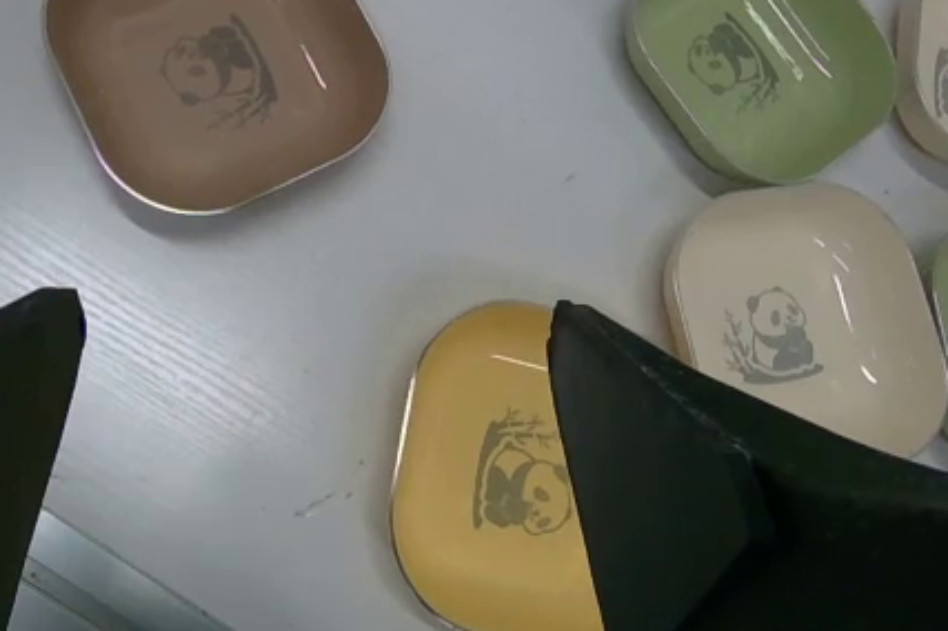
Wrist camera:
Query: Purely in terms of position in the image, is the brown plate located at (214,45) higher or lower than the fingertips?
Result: higher
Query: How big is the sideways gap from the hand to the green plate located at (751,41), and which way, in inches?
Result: 9 inches right
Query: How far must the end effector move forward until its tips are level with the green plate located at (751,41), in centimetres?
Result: 32 centimetres
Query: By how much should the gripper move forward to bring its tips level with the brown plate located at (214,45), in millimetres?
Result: 259 millimetres
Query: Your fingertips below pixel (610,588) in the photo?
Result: no
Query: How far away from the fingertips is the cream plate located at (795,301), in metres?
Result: 0.40 metres
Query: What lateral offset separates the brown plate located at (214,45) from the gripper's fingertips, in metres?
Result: 0.06 metres left
